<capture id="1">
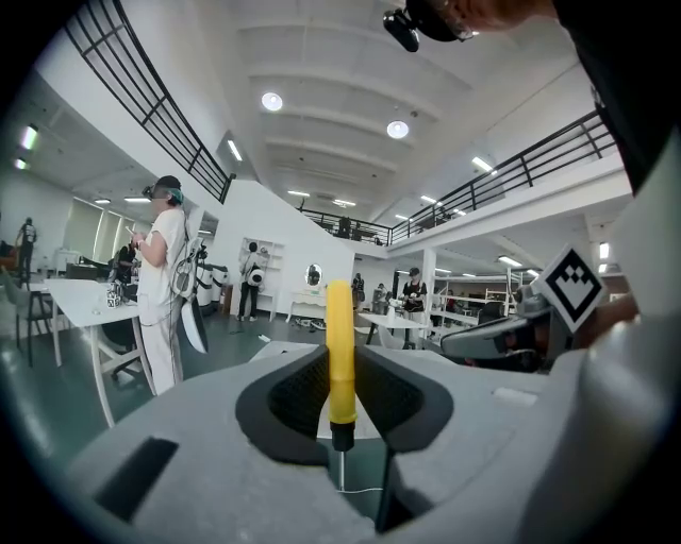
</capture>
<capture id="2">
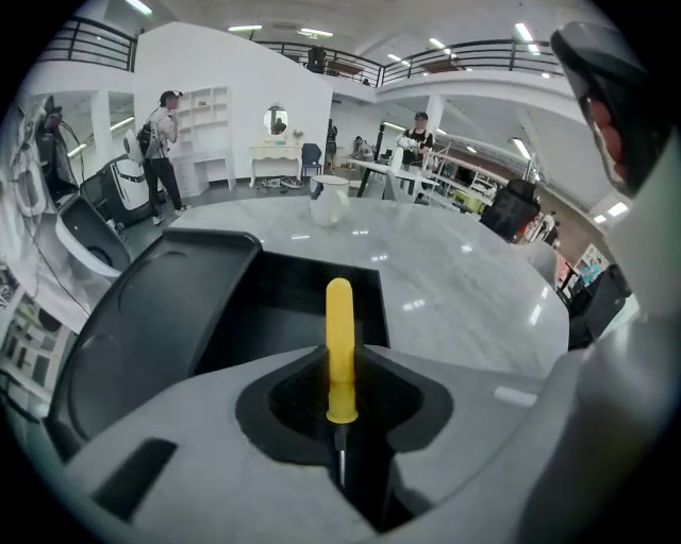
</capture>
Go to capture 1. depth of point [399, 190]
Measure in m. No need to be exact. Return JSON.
{"result_m": 6.2}
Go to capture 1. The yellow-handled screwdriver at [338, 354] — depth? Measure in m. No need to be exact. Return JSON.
{"result_m": 0.1}
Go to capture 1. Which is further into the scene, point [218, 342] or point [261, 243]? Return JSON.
{"result": "point [261, 243]"}
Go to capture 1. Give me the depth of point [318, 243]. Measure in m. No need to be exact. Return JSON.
{"result_m": 4.3}
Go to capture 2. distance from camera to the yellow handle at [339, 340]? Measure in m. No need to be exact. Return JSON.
{"result_m": 0.1}
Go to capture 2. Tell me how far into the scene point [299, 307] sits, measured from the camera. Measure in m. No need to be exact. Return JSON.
{"result_m": 0.2}
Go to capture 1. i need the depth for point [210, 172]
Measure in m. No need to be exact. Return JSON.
{"result_m": 3.0}
